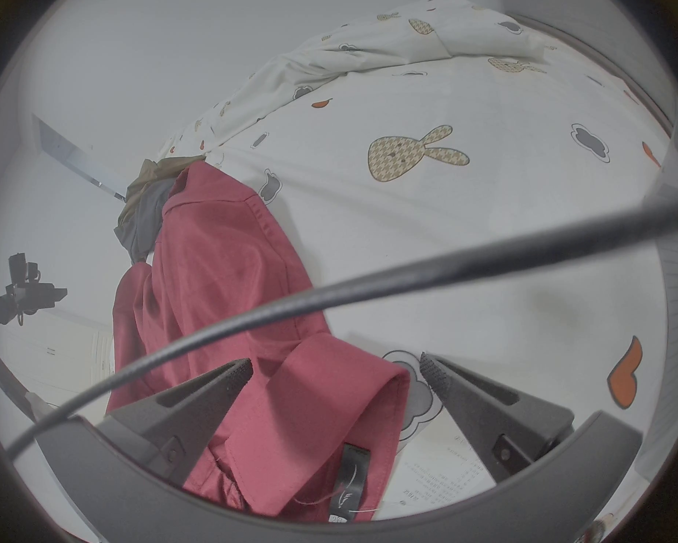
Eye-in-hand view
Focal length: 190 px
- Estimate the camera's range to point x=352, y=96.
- 20.9 cm
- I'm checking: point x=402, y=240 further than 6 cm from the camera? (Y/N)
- Y
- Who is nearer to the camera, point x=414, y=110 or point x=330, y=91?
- Point x=414, y=110
